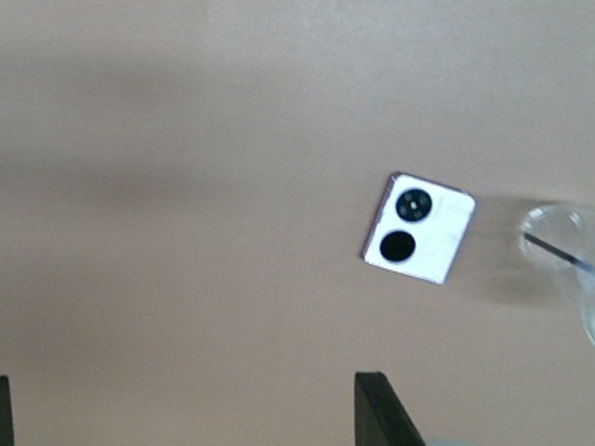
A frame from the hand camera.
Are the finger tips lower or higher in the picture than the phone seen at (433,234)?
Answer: In the picture, the finger tips appear lower than the phone seen at (433,234).
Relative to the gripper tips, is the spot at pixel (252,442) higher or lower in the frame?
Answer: The spot at pixel (252,442) is lower in the frame.
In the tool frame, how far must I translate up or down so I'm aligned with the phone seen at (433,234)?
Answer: Move 0.037 m down.
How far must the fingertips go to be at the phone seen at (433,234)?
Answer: 0.402 m away.
